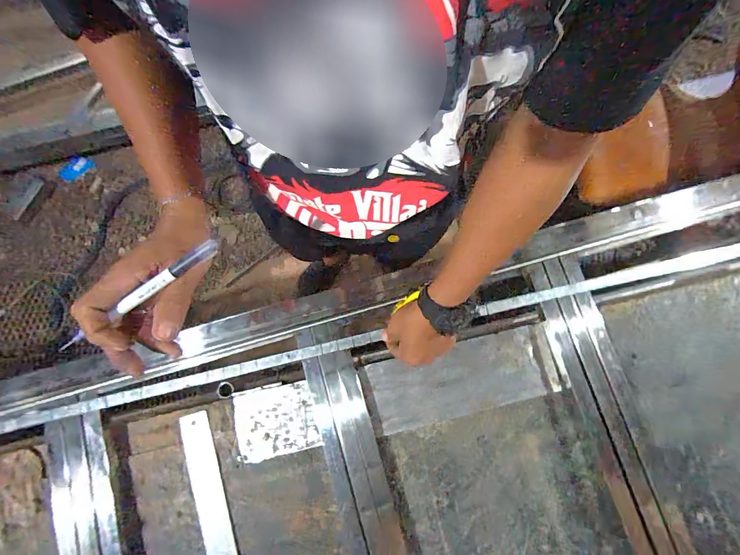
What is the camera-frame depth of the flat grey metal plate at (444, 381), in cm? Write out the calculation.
Edges: (375, 403), (536, 361)
Actual size across the line of sight ≈ 26.8 cm
Size in pixels = sqrt((536 - 375)^2 + (403 - 361)^2) = 166 px
Focal length ≈ 360 px
Depth = focal length * actual size / size in pixels = 360 * 26.8 / 166 = 58.1 cm
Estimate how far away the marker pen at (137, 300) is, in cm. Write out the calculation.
Edges: (58, 349), (219, 242)
Actual size across the line of sight ≈ 16.6 cm
Size in pixels = sqrt((219 - 58)^2 + (349 - 242)^2) = 193 px
Depth = focal length * actual size / size in pixels = 360 * 16.6 / 193 = 31.0 cm
